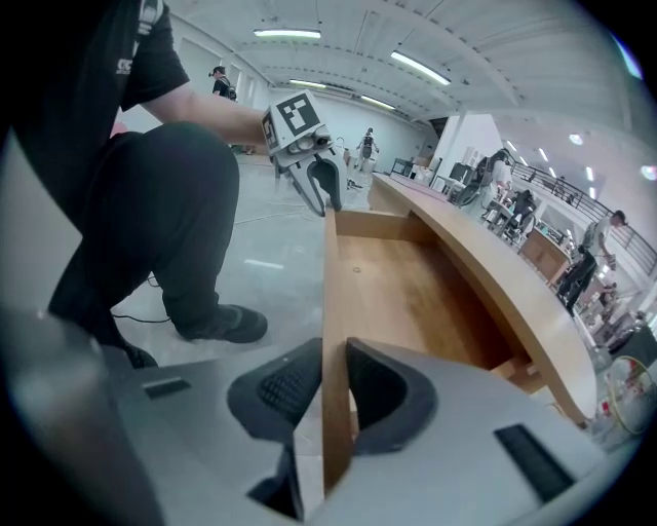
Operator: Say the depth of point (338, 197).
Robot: 26.6 centimetres.
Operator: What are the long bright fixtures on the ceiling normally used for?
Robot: They are normally used to light up the room.
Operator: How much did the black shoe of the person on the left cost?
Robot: I can't tell its price from the photo.
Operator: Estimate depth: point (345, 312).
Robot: 19.6 centimetres.
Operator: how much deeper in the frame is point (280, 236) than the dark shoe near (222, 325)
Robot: 53.0 centimetres.
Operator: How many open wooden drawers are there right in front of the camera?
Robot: There is one open wooden drawer.
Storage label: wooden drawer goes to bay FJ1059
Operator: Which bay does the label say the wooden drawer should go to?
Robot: Bay FJ1059
